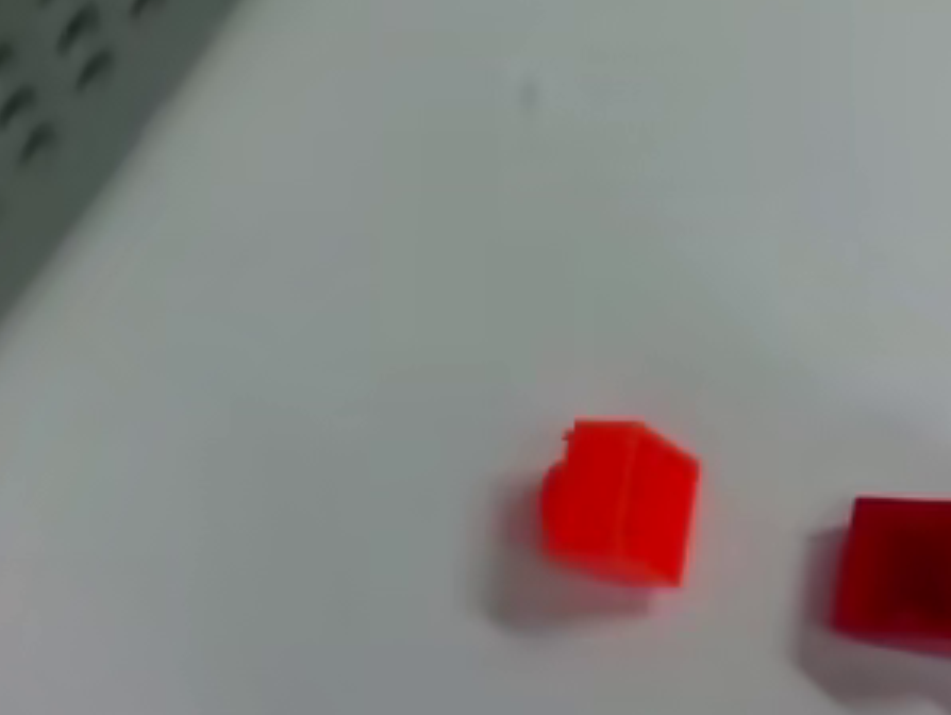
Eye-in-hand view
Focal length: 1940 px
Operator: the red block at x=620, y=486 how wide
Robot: around 17 mm
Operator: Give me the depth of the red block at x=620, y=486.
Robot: around 217 mm
